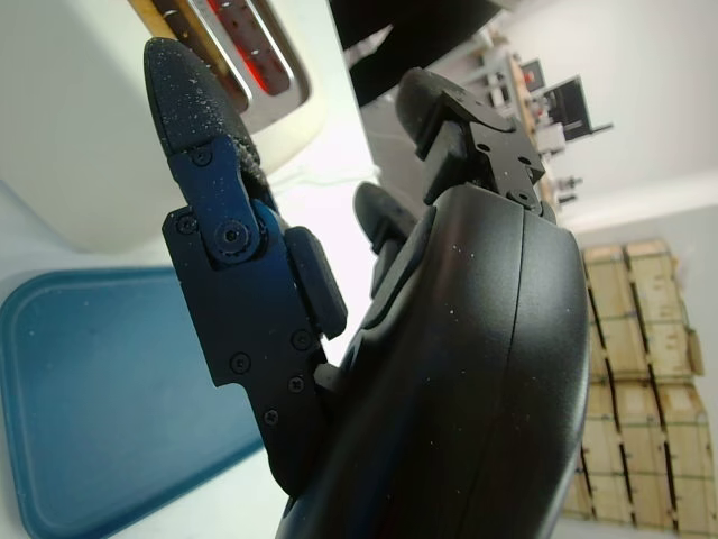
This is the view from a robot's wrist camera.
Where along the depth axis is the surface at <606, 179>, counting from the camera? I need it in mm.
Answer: 3043 mm
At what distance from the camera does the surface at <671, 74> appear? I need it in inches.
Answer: 103.7 in
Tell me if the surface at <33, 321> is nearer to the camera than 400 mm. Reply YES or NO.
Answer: YES
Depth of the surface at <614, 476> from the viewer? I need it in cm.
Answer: 310.6 cm
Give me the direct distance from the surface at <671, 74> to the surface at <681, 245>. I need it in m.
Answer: 1.404 m
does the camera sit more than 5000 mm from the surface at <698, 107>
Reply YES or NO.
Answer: NO
